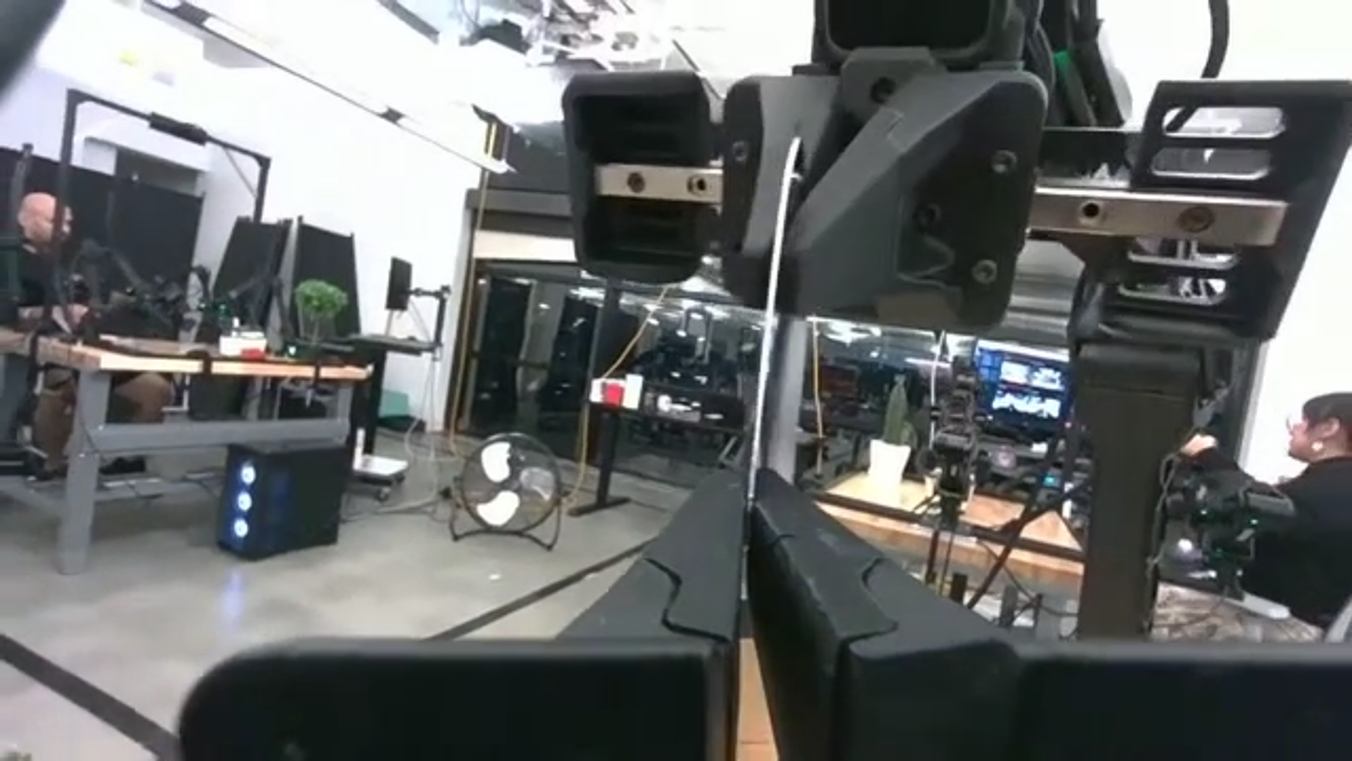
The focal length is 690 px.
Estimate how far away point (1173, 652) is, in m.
0.04
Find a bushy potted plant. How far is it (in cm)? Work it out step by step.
Pixel: (322, 299)
Endpoints: (321, 280), (321, 339)
Span in pixels = 339 − 280 = 59 px
True span ≈ 32.3 cm
Distance = focal length × true span ÷ span in pixels = 690 × 32.3 ÷ 59 = 377.7 cm
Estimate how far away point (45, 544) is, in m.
3.27
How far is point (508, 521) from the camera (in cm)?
424.8
